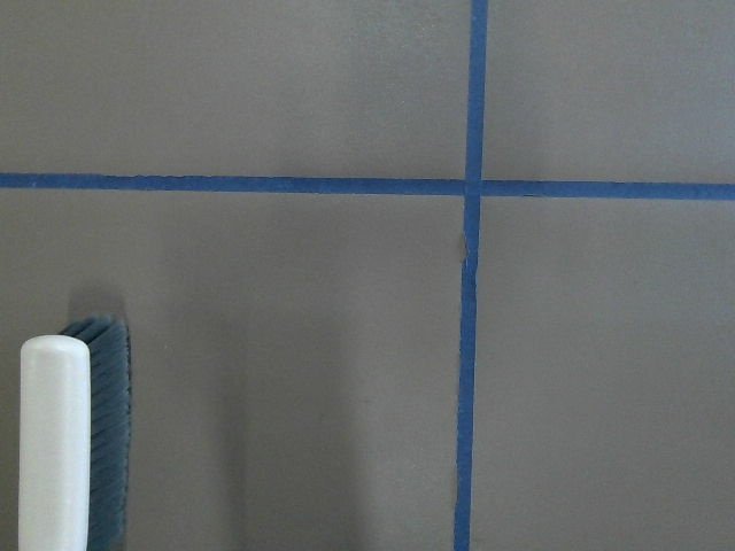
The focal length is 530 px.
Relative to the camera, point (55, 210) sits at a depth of 13.9 inches.
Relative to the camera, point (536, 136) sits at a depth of 13.1 inches.
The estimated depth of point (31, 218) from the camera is 13.9 inches.
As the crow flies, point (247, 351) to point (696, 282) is 11.3 inches.
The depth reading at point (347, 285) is 13.5 inches.
